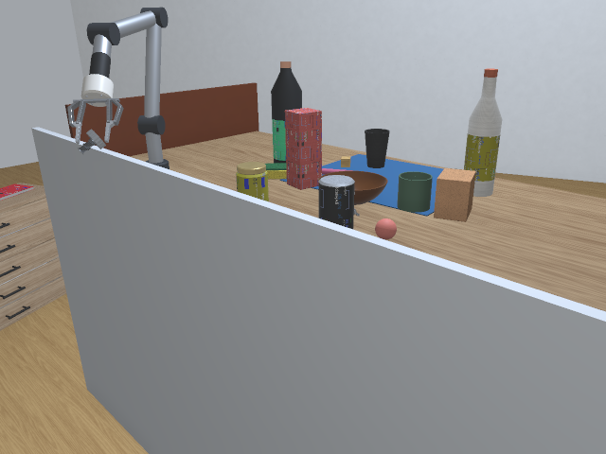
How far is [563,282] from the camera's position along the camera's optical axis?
85.7cm

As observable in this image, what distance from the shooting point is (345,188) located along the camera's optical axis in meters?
1.026

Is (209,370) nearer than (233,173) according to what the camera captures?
Yes

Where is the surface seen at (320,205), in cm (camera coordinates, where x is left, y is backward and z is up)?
(-3.6, -105.9, 4.4)

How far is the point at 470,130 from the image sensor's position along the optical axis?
123.8 centimetres

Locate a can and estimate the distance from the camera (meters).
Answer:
[337, 200], 1.031 meters

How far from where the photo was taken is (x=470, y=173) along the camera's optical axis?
3.723 ft

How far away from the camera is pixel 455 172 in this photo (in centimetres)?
114.4

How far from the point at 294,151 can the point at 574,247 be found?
0.685 meters

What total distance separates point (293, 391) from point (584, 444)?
49.2 cm

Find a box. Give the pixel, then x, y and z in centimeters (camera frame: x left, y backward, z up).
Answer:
(303, 148), at (-0.1, -130.8, 20.2)

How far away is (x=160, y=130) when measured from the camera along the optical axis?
1.472m

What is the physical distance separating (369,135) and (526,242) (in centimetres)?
61.8

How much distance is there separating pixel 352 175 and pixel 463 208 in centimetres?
32.0

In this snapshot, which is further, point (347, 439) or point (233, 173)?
point (233, 173)

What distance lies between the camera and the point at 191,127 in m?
1.874

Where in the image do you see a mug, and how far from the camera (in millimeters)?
(414, 191), 1156 millimeters

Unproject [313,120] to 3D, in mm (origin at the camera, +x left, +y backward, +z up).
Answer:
(-28, -1301, 271)

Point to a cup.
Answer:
[376,147]

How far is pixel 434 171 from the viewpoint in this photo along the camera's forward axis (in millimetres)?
1488

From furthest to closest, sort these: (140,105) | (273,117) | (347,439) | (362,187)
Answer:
(140,105), (273,117), (362,187), (347,439)
